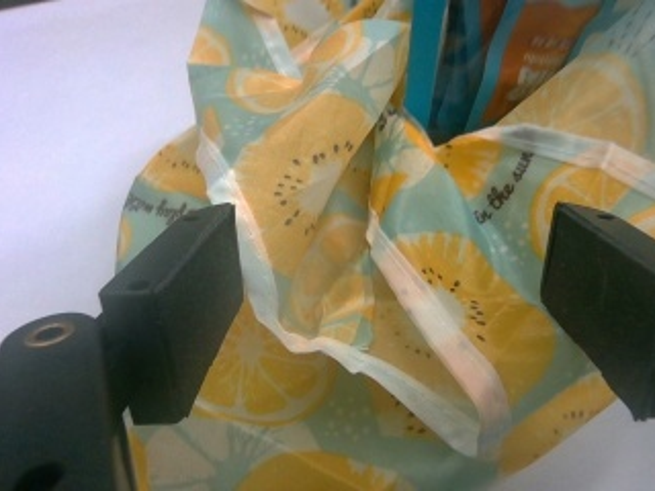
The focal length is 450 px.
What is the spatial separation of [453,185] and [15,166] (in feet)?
0.696

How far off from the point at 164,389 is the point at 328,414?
52mm

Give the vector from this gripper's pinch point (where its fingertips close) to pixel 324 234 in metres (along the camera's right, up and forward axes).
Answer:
(-0.020, 0.005, 0.011)

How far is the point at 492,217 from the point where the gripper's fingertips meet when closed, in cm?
2.8

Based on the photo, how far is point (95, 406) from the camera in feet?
0.175

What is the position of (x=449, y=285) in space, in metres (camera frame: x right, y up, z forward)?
(0.031, -0.010, 0.110)

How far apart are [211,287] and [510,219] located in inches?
2.98

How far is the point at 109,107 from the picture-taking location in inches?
10.35

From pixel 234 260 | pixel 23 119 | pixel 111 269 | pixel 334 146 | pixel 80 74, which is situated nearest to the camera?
pixel 234 260

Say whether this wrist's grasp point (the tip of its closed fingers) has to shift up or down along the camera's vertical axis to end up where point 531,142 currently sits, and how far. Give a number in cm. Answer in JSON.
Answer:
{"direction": "up", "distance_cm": 2.9}

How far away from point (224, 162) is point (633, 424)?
0.145 m

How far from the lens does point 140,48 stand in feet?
1.059

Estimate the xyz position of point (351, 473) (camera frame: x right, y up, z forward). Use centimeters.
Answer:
(0.6, -5.6, 10.8)

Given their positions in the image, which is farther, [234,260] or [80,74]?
[80,74]

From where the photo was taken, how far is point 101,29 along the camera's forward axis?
1.133ft

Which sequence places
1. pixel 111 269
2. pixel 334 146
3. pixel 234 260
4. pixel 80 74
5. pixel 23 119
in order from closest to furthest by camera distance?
pixel 234 260, pixel 334 146, pixel 111 269, pixel 23 119, pixel 80 74

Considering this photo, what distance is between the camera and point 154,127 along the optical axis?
0.813 feet

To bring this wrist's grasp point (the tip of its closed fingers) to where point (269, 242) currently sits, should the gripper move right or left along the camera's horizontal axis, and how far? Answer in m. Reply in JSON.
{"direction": "left", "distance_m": 0.032}

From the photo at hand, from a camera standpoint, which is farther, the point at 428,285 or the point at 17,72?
the point at 17,72

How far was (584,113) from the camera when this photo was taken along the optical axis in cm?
11.8

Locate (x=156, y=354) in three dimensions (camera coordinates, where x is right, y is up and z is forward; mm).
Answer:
(-26, -17, 71)

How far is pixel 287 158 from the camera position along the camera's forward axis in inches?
4.33

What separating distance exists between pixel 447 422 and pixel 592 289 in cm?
4.2

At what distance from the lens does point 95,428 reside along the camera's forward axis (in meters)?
0.050

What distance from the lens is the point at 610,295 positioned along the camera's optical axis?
76mm

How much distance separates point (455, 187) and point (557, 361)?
0.049 metres
